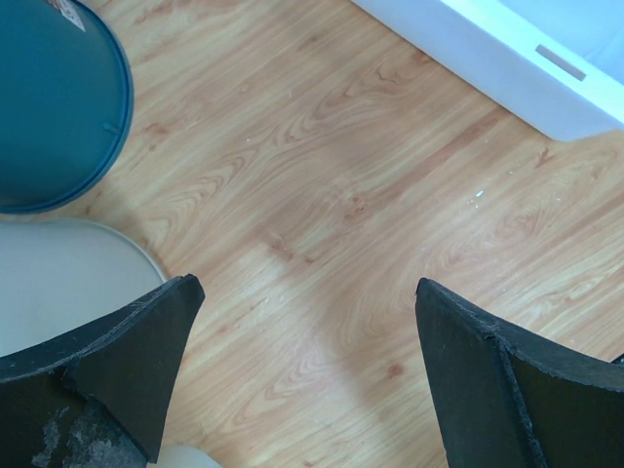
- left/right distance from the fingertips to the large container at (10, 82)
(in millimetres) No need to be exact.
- Left 213 millimeters.
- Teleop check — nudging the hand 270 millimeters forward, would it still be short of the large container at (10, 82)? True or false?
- False.
